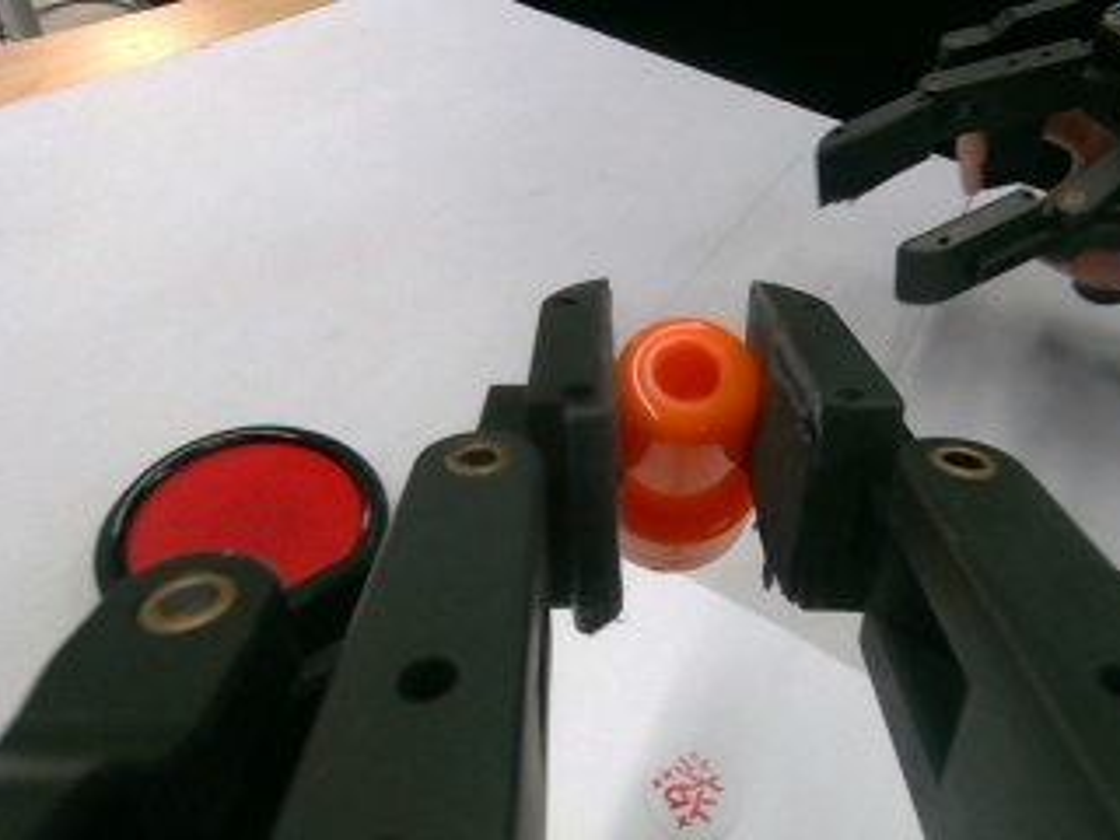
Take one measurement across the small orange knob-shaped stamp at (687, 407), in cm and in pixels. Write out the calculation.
Actual size ≈ 3.5 cm
Opposite edges: (687, 320), (687, 568)
Size in the image = 568 - 320 = 248 px
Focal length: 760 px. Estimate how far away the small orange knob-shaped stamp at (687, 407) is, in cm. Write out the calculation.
Depth = focal length · actual size / size in the image = 760 · 3.5 / 248 = 10.7 cm
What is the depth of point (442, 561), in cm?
6.3
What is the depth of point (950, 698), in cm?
7.4
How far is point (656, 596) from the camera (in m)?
0.210
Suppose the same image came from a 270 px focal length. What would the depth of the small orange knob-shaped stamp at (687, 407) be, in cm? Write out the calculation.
Depth = focal length · actual size / size in the image = 270 · 3.5 / 248 = 3.8 cm
